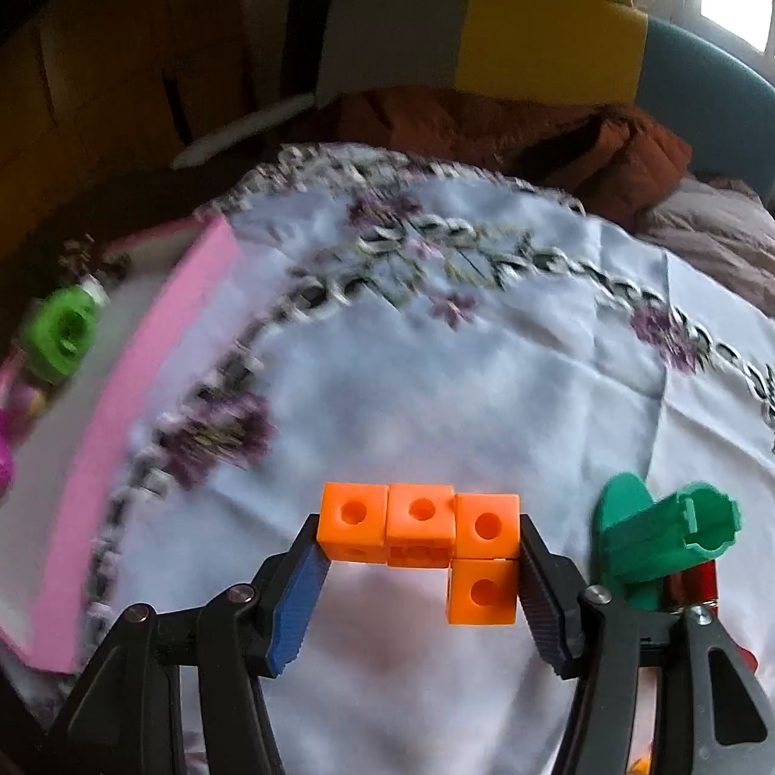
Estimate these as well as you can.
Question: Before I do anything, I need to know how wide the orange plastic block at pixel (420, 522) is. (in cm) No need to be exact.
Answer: Roughly 2 centimeters

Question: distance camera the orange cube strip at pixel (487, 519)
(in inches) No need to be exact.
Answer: Roughly 4 inches

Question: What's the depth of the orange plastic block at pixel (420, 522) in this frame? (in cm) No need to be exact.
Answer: Roughly 10 centimeters

